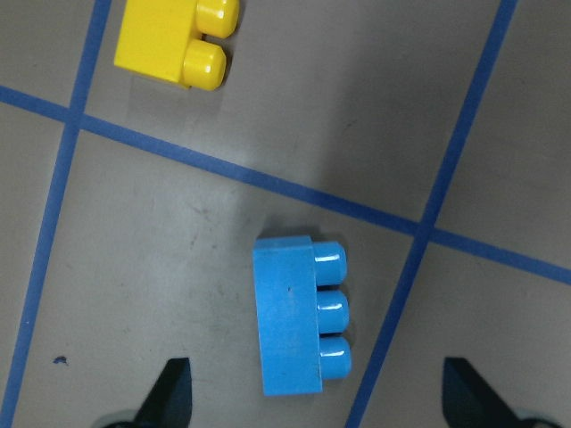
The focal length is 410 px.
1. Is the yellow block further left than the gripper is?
Yes.
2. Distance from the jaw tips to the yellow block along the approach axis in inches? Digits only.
3.3
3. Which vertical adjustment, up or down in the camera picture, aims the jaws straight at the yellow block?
up
